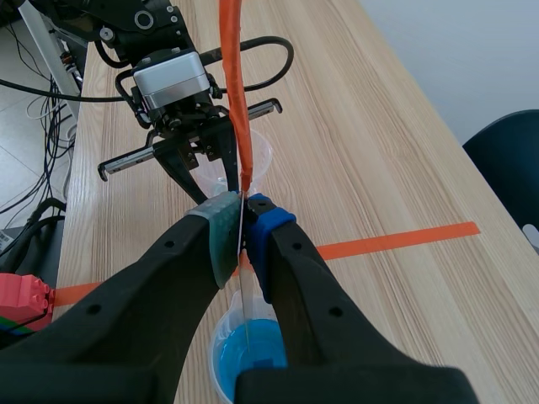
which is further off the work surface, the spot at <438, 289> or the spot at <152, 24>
It's the spot at <152, 24>.

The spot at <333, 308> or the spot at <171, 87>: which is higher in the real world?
The spot at <333, 308> is higher.

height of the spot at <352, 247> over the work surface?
It's 0.0 cm up.

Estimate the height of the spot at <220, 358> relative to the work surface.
Its height is 4.1 cm.

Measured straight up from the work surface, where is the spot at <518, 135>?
It's 3.6 cm up.

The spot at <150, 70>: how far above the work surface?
It's 21.6 cm up.

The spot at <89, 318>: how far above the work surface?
It's 30.8 cm up.

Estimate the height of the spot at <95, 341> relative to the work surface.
Its height is 31.1 cm.

